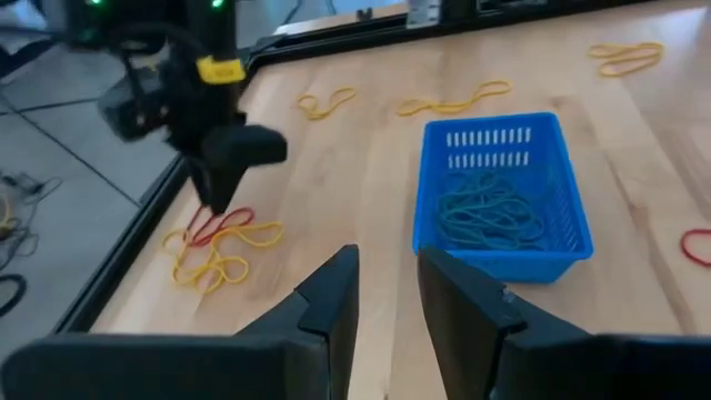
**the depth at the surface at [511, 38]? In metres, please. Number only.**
0.520

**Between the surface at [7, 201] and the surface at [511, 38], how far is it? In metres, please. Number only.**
3.311

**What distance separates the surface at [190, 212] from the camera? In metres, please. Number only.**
0.432

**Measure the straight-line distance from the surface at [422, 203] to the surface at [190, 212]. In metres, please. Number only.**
0.296

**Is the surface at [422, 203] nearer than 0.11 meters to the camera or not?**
No.

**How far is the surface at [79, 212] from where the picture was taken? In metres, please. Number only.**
2.154

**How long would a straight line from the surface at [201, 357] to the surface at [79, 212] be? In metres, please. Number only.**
2.699

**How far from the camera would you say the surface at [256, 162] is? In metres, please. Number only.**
0.285

